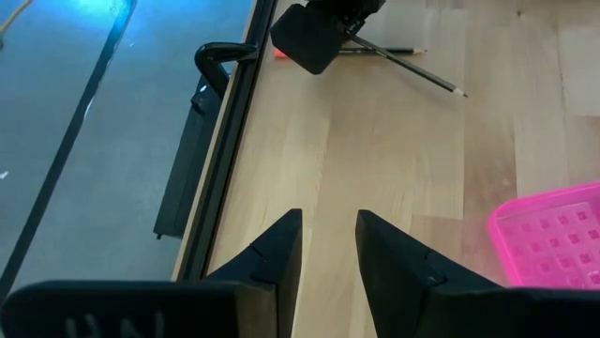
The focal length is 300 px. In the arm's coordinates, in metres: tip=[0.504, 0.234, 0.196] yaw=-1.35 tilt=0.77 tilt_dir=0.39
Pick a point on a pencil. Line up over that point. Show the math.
Pencil: at (392, 57)
Spot straight below the gripper: (348, 272)
Offset right in the image ≈ 0.065 m
Offset up in the image ≈ 0.231 m
Image right, in the arm's axes = (cos(yaw), sin(yaw)) = (cos(-1.35), sin(-1.35)) = (0.219, -0.976)
Image up, in the arm's axes = (-sin(yaw), cos(yaw)) = (0.976, 0.219)
Move = offset right × image right + offset up × image up = 0.065 × (0.219, -0.976) + 0.231 × (0.976, 0.219) = (0.240, -0.013) m
Goal = tip + move = (0.504, 0.234) + (0.240, -0.013) = (0.744, 0.221) m
Length of the move = √(0.240² + (-0.013)²) = 0.240 m
Lined up before moving (within 0.02 m)? 0.240 ≥ 0.02, so no
